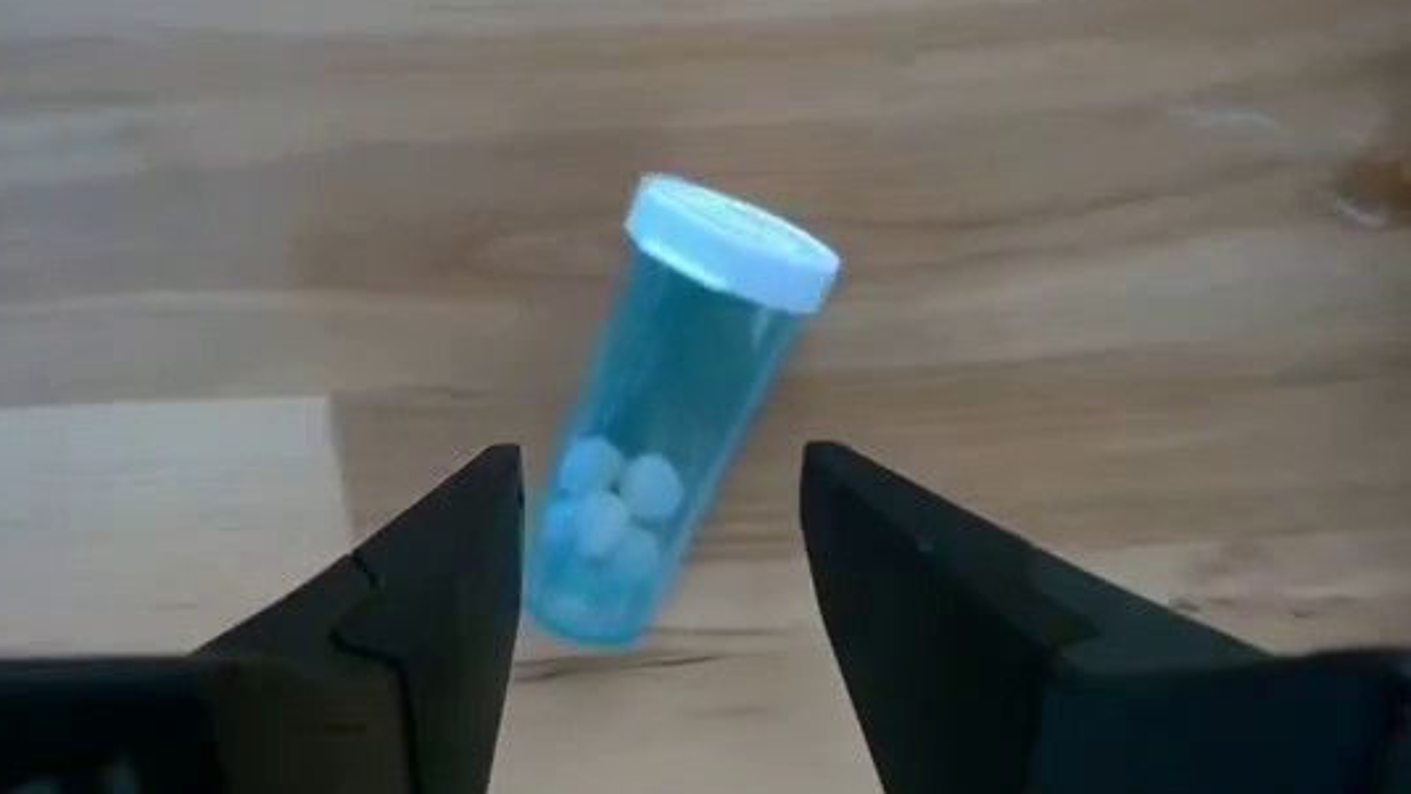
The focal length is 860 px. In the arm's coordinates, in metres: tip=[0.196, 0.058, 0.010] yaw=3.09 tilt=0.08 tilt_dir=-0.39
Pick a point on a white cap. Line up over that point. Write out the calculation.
White cap: at (702, 233)
Spot straight below the gripper: (677, 429)
Offset right in the image ≈ 0.002 m
Offset up in the image ≈ 0.030 m
Image right, in the arm's axes = (cos(yaw), sin(yaw)) = (cos(3.09), sin(3.09)) = (-0.999, 0.052)
Image up, in the arm's axes = (-sin(yaw), cos(yaw)) = (-0.052, -0.999)
Move = offset right * image right + offset up * image up = 0.002 * (-0.999, 0.052) + 0.030 * (-0.052, -0.999) = (-0.004, -0.030) m
Goal = tip + move = (0.196, 0.058) + (-0.004, -0.030) = (0.192, 0.028) m
Length of the move = sqrt((-0.004)^2 + (-0.030)^2) = 0.030 m
Lined up before moving (within 0.02 m)? 0.030 >= 0.02, so no
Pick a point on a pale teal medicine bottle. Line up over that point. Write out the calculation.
Pale teal medicine bottle: at (726, 278)
Spot straight below the gripper: (677, 429)
Offset right in the image ≈ 0.006 m
Offset up in the image ≈ 0.024 m
Image right, in the arm's axes = (cos(yaw), sin(yaw)) = (cos(3.09), sin(3.09)) = (-0.999, 0.052)
Image up, in the arm's axes = (-sin(yaw), cos(yaw)) = (-0.052, -0.999)
Move = offset right * image right + offset up * image up = 0.006 * (-0.999, 0.052) + 0.024 * (-0.052, -0.999) = (-0.007, -0.024) m
Goal = tip + move = (0.196, 0.058) + (-0.007, -0.024) = (0.189, 0.034) m
Length of the move = sqrt((-0.007)^2 + (-0.024)^2) = 0.025 m
Lined up before moving (within 0.02 m)? 0.025 >= 0.02, so no
